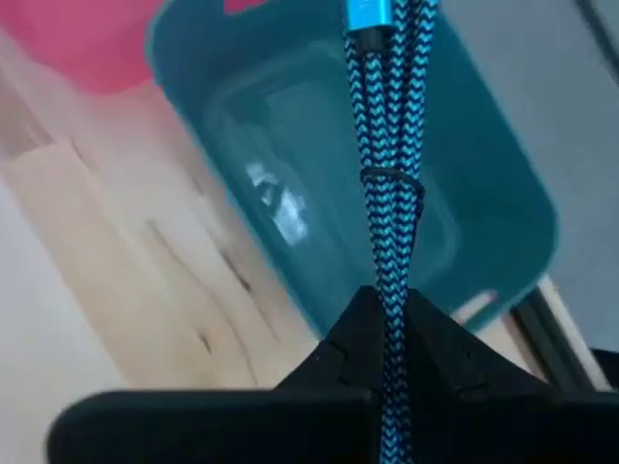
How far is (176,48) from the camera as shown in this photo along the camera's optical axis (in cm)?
20.7

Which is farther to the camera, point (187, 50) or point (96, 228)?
point (96, 228)

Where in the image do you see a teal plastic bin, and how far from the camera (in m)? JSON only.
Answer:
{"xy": [454, 221], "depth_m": 0.262}

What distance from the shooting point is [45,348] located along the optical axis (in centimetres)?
23.3

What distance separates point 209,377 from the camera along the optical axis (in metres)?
0.245

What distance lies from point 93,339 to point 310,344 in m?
0.119

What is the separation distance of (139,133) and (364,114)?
0.198 m

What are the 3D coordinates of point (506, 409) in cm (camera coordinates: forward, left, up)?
(4.3, -2.1, -1.9)

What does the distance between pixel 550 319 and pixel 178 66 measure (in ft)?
0.913

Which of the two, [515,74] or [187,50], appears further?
[515,74]

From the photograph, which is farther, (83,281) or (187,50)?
(83,281)

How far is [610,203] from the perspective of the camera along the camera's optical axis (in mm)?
1383

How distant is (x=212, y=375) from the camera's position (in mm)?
246

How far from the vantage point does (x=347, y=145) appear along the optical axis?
0.272m

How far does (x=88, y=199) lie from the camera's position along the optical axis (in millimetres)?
247

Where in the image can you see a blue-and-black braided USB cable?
(386,181)

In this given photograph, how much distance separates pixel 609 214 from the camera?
1.375m

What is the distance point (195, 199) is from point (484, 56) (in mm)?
1413

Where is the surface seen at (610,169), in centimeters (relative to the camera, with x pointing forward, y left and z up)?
(140.2, -108.0, 22.6)
